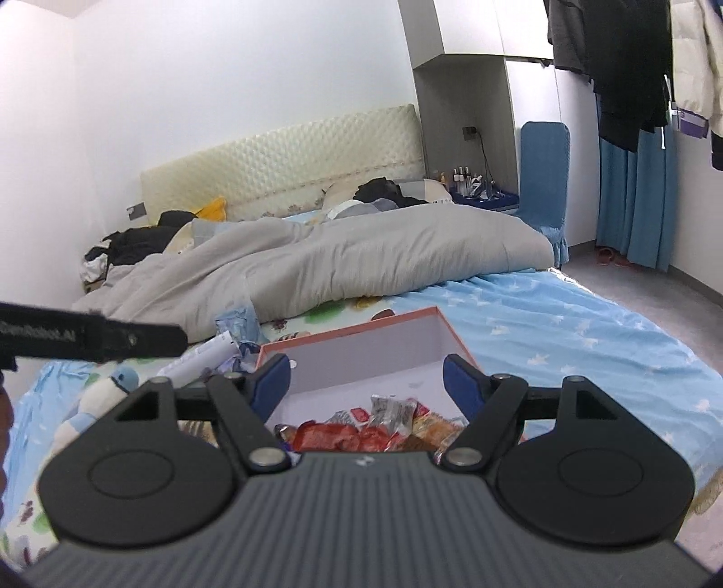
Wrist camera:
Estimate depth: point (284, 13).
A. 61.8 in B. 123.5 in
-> A
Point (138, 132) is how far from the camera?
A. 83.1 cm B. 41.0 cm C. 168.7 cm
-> C
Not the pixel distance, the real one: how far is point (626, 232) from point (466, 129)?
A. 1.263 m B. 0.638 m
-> A
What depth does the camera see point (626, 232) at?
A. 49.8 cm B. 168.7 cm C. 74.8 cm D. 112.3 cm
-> B
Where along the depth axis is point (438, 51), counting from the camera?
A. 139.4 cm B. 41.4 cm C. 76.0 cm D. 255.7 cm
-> A
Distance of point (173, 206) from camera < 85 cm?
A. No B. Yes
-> A
